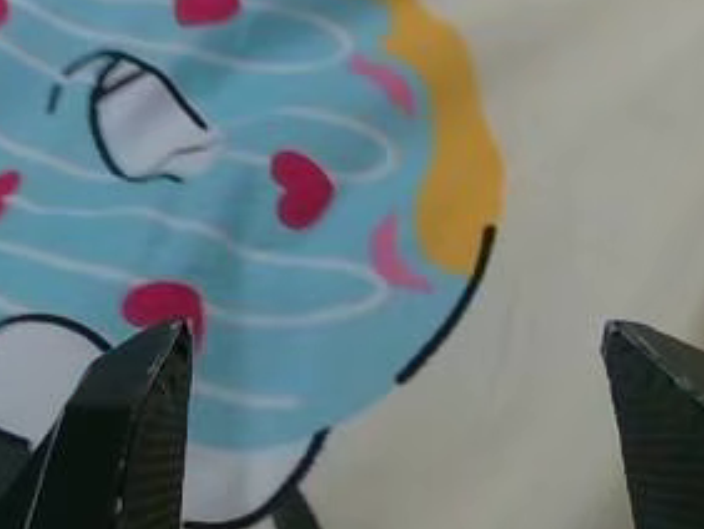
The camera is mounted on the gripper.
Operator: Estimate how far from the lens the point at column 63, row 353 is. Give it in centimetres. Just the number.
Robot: 19.0
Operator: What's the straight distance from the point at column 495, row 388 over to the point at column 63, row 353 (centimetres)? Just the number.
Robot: 8.0
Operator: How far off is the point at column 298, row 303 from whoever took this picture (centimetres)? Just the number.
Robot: 19.6
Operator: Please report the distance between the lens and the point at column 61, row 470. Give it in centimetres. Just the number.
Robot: 8.0
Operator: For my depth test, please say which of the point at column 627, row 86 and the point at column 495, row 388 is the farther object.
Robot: point at column 627, row 86
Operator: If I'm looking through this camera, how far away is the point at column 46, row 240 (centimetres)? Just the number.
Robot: 20.6
